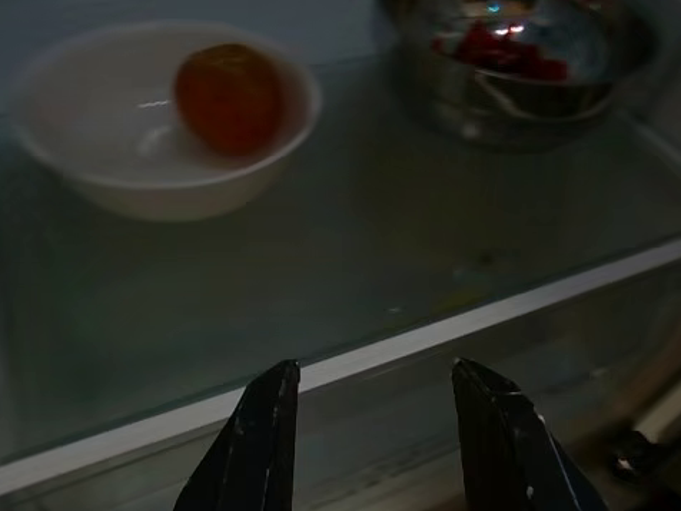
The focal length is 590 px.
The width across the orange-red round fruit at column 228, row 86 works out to 5.8 cm.
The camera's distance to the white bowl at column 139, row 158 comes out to 34.0 cm.
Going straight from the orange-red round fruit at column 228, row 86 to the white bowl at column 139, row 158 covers 6.8 cm.
